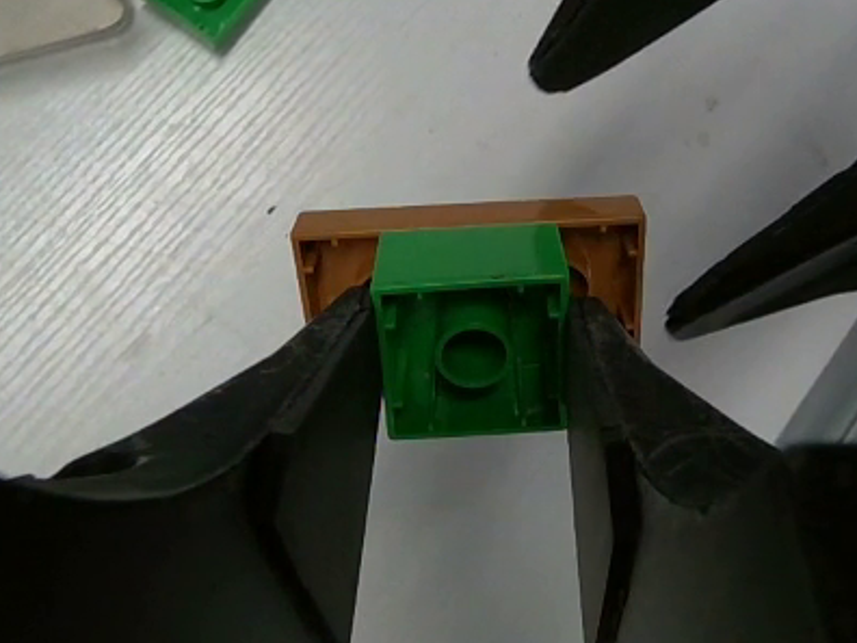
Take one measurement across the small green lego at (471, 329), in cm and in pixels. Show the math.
Actual size ~ 3.6 cm
Opposite edges: (467, 227), (476, 433)
Size in pixels = sqrt((476 - 467)**2 + (433 - 227)**2) = 206 px
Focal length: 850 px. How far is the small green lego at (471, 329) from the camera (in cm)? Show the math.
Depth = focal length * actual size / size in pixels = 850 * 3.6 / 206 = 14.9 cm
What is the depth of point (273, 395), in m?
0.095
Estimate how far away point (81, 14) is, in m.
0.290
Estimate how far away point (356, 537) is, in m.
0.121
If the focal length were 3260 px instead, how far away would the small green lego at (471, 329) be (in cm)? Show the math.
Depth = focal length * actual size / size in pixels = 3260 * 3.6 / 206 = 57.0 cm
